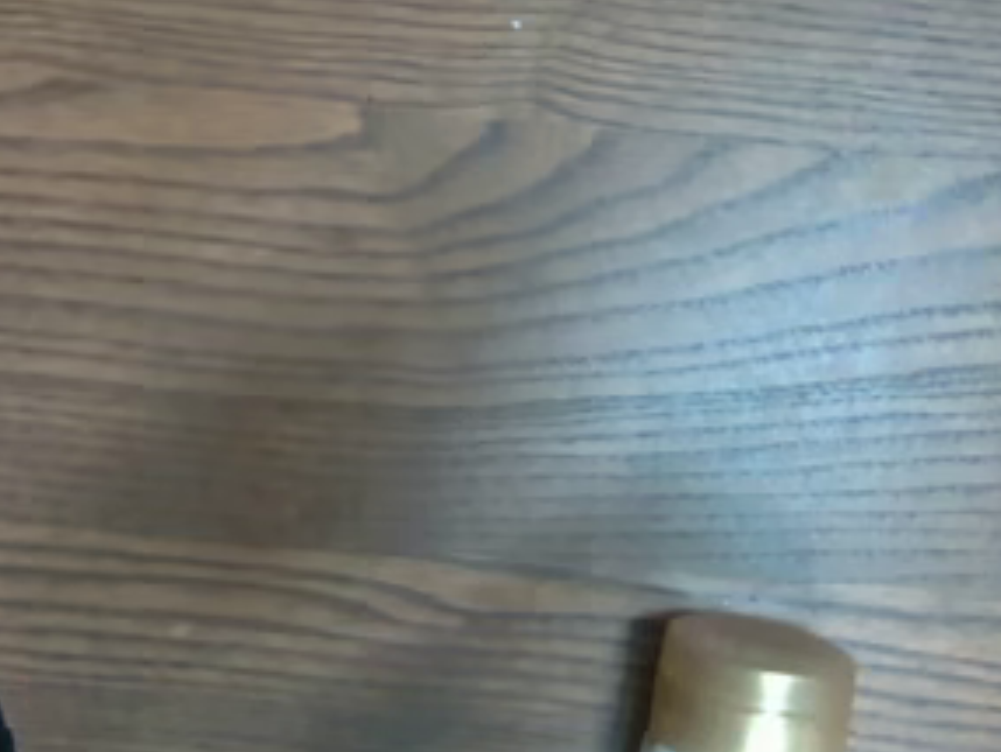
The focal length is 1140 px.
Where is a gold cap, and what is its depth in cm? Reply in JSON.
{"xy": [750, 680], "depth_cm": 26.0}
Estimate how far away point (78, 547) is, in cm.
30.1
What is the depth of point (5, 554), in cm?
30.1
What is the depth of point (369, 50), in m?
0.31
